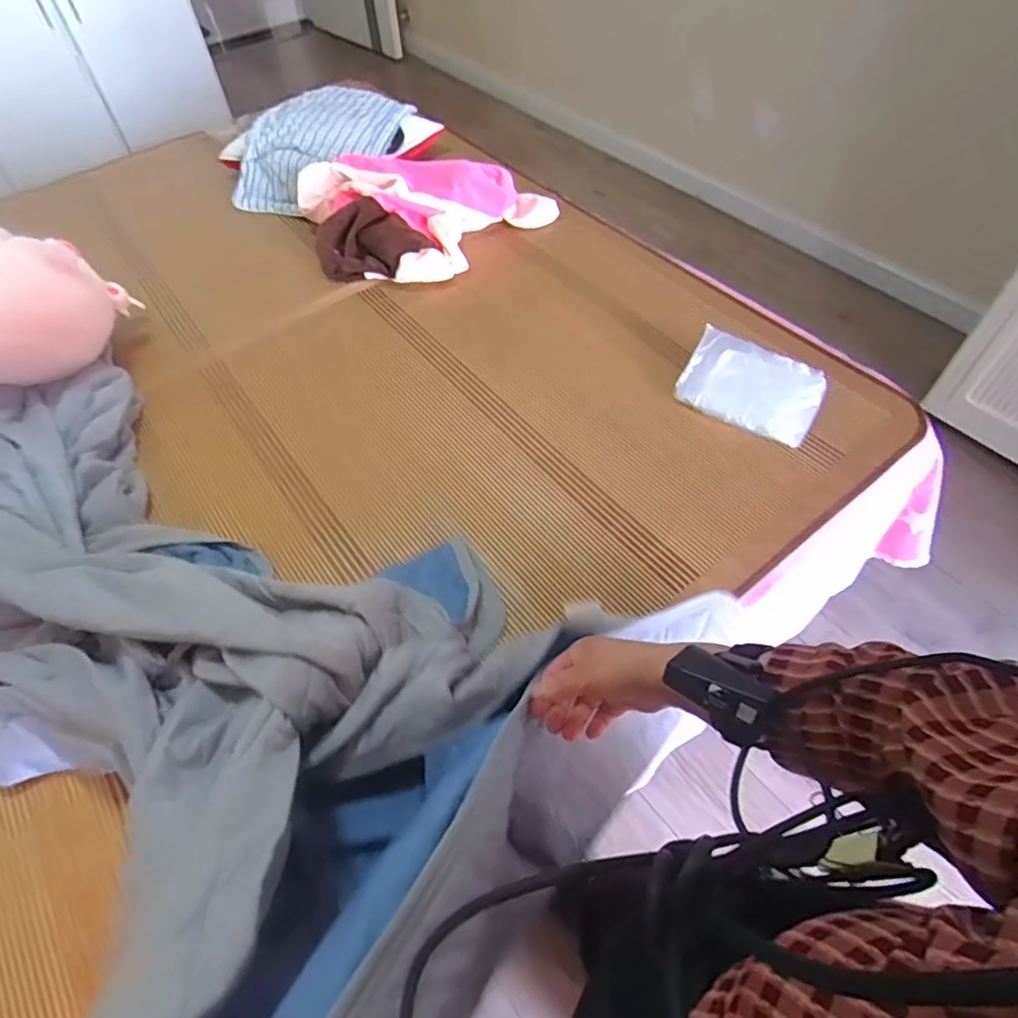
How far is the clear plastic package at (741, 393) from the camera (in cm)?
94.4
